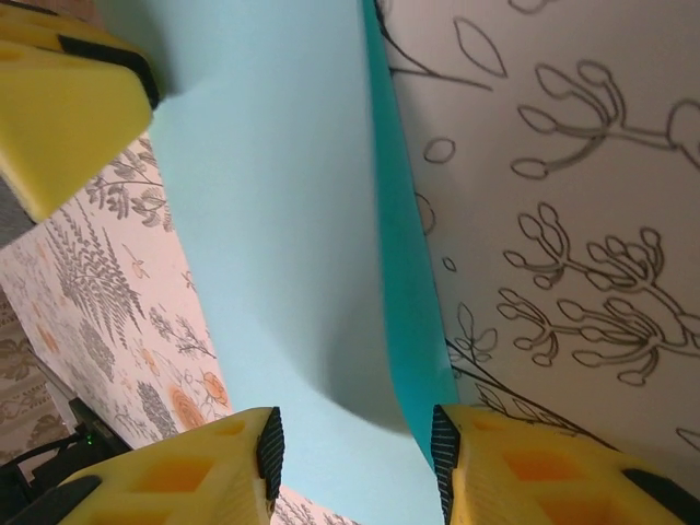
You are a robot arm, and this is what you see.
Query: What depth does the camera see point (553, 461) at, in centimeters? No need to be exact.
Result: 7 centimeters
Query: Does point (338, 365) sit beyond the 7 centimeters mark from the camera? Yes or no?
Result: yes
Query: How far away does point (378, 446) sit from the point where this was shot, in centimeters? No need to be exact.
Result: 12 centimeters
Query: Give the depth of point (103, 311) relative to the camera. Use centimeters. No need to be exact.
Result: 27 centimeters
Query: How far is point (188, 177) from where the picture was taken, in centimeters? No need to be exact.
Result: 13 centimeters
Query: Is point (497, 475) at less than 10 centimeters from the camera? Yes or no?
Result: yes
